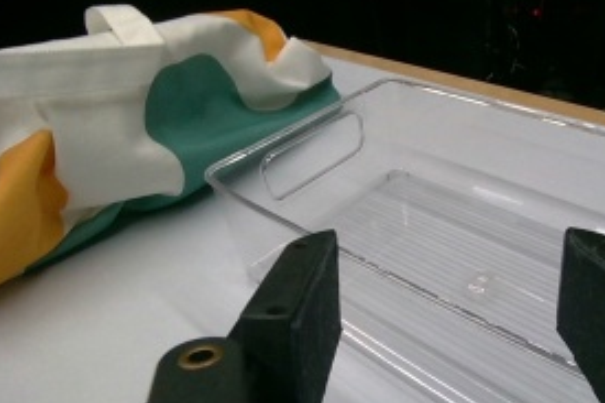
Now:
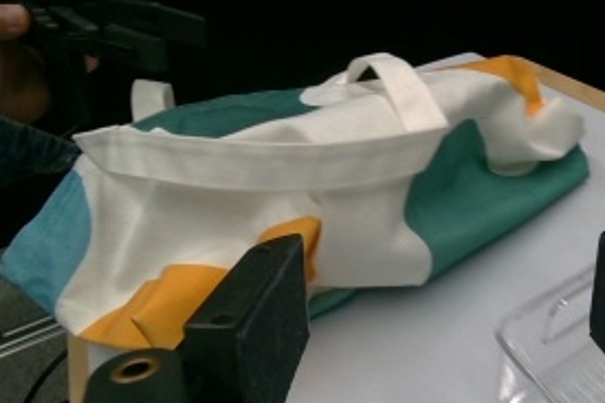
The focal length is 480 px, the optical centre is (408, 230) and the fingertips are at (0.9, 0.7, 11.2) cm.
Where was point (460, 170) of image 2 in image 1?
[211, 102]
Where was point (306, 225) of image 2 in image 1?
[39, 139]
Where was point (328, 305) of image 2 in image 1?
[99, 231]
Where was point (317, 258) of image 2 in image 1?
[59, 172]
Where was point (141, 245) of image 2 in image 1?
out of view
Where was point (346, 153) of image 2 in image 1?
[57, 62]
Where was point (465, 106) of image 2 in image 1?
[193, 39]
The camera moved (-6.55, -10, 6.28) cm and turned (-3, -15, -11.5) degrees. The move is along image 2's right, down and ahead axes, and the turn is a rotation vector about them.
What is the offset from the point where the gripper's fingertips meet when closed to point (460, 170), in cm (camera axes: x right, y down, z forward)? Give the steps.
Same point in image 1: (211, 102)
Lens distortion: small
Corrected for the turn = (211, 102) rotated by (3, 15, 11.5) degrees = (373, 60)
Disparity in y = 60 - 170 = -110 px
Pixels from centre = 60 - 230 = -170 px
Depth = (focal length × move down - pixels from centre × move ahead) / disparity = (480 × (-10) - (-170) × 6.28) / (-110) = (-4800 - (-1067.6)) / (-110) = -3732.4 / (-110) = 33.9 cm
Right of the camera = (x - centre x) × depth / focal length = (460 - 408) × 33.9 / 480 = 3.7 cm
Down from the camera = (y - centre y) × depth / focal length = (170 - 230) × 33.9 / 480 = -4.2 cm
From the fingertips = (right, down, depth) - fingertips = (3.7, -4.2, 33.9) - (0.9, 0.7, 11.2) = (2.8, -4.9, 22.7) cm
Between the fingers? no
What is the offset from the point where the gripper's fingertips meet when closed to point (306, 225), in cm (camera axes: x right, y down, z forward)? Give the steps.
Same point in image 1: (39, 139)
Lens distortion: small
Corrected for the turn = (39, 139) rotated by (3, 15, 11.5) degrees = (228, 76)
Disparity in y = 76 - 225 = -149 px
Pixels from centre = 76 - 230 = -154 px
Depth = (focal length × move down - pixels from centre × move ahead) / disparity = (480 × (-10) - (-154) × 6.28) / (-149) = (-4800 - (-967.12)) / (-149) = -3832.88 / (-149) = 25.7 cm
Right of the camera = (x - centre x) × depth / focal length = (306 - 408) × 25.7 / 480 = -5.5 cm
Down from the camera = (y - centre y) × depth / focal length = (225 - 230) × 25.7 / 480 = -0.3 cm
From the fingertips = (right, down, depth) - fingertips = (-5.5, -0.3, 25.7) - (0.9, 0.7, 11.2) = (-6.4, -1.0, 14.5) cm
Between the fingers? no
